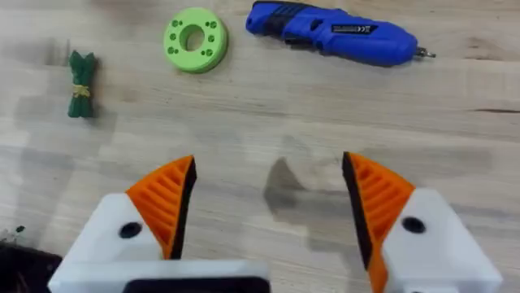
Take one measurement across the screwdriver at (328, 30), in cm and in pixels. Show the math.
Actual size ≈ 23.2 cm
Endpoints: (248, 13), (435, 54)
Size in pixels = √((435 − 248)² + (54 − 13)²) = 191 px
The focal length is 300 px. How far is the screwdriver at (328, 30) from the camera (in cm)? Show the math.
Distance from the camera = focal length × actual size ÷ size in pixels = 300 × 23.2 ÷ 191 = 36.4 cm
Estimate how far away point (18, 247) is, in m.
0.462
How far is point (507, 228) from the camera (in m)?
0.331
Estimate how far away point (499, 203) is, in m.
0.334
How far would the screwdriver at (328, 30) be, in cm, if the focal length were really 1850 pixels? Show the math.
Distance from the camera = focal length × actual size ÷ size in pixels = 1850 × 23.2 ÷ 191 = 224.7 cm
